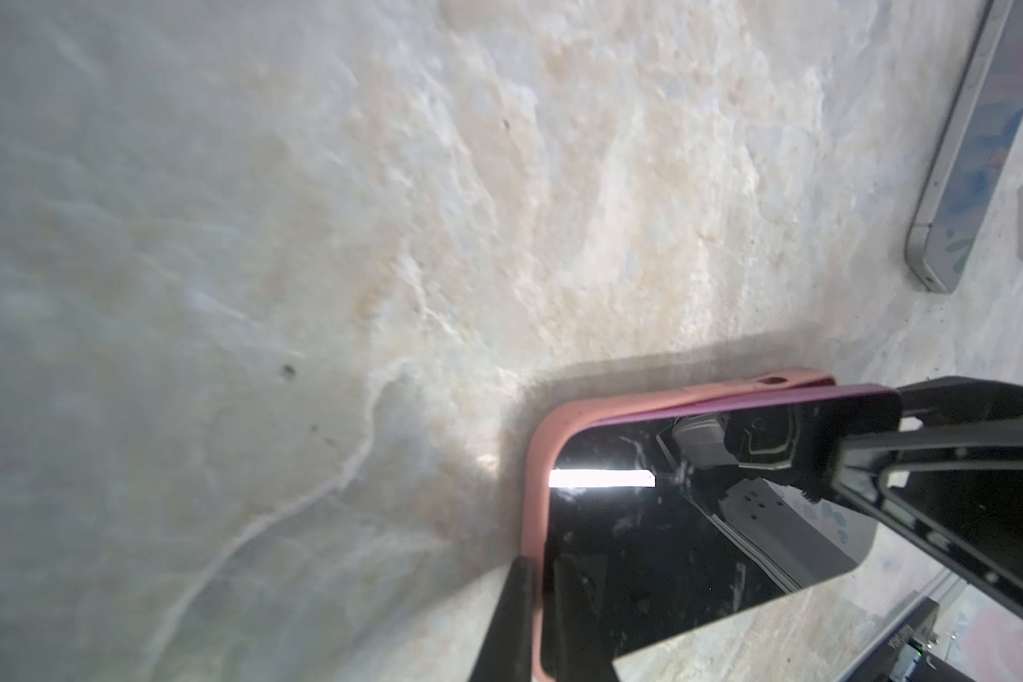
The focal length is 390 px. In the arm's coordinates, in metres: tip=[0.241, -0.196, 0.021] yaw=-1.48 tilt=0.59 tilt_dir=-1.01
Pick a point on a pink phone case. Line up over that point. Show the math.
Pink phone case: at (582, 414)
Where the gripper would land: (517, 549)
Gap right in the picture: about 0.012 m
Gap up in the picture: about 0.037 m
Picture right, in the arm's axes = (cos(yaw), sin(yaw)) = (cos(-1.48), sin(-1.48)) = (0.091, -0.996)
Picture up, in the arm's axes = (-sin(yaw), cos(yaw)) = (0.996, 0.091)
Move = gap right * picture right + gap up * picture up = 0.012 * (0.091, -0.996) + 0.037 * (0.996, 0.091) = (0.038, -0.009) m
Goal = tip + move = (0.241, -0.196) + (0.038, -0.009) = (0.279, -0.205) m
Distance to move = sqrt(0.038^2 + (-0.009)^2) = 0.039 m
Already lined up (within 0.02 m)? 0.039 >= 0.02, so no
